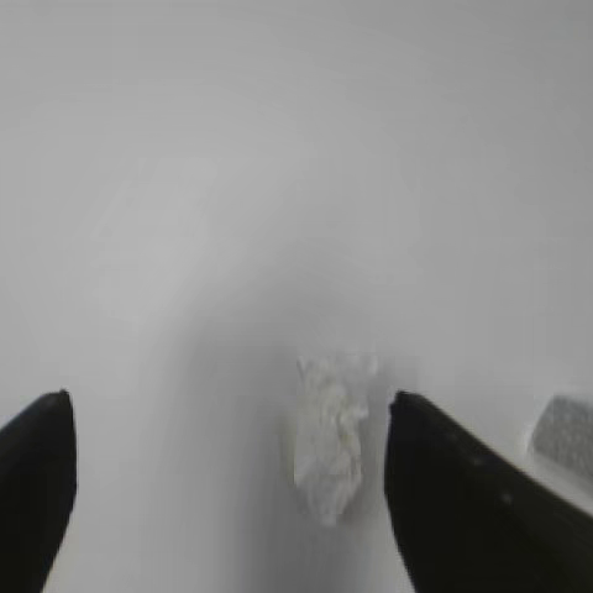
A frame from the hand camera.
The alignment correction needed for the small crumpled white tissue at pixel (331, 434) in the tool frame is 6.0 cm right and 13.1 cm down.
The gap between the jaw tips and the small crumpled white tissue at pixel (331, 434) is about 24.0 cm.
